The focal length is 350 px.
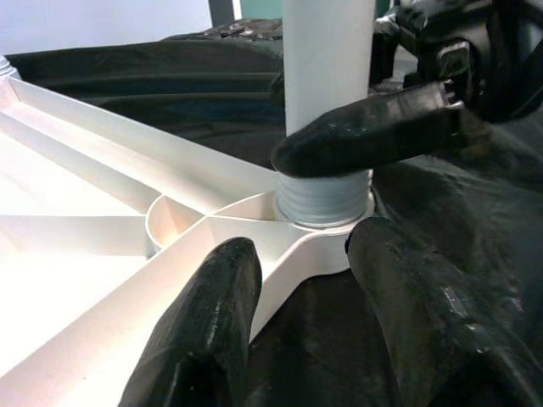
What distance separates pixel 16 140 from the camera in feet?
1.015

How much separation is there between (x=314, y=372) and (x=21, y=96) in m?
0.407

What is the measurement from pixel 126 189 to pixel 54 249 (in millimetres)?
59

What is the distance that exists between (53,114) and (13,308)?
0.787ft

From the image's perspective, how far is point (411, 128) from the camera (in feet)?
0.419

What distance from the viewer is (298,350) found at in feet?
0.475

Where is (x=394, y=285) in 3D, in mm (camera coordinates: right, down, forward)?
(25, 17, 73)

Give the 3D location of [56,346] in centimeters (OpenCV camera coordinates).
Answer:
(-7.4, 4.8, 11.6)

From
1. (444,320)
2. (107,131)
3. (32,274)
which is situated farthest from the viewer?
(107,131)

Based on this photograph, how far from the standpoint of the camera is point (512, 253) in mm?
181

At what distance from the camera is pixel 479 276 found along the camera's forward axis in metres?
0.171

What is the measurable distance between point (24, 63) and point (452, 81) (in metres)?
0.506

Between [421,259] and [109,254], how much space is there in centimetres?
16.7

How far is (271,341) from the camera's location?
0.488 feet

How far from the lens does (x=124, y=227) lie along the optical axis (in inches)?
7.10

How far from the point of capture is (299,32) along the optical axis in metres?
0.135

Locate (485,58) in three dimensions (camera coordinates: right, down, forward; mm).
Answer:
(91, -63, 149)

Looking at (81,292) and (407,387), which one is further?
(81,292)

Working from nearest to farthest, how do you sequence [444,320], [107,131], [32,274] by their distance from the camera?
[444,320], [32,274], [107,131]

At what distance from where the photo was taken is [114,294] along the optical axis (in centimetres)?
13.1

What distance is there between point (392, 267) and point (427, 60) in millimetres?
117

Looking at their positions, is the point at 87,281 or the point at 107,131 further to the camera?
the point at 107,131
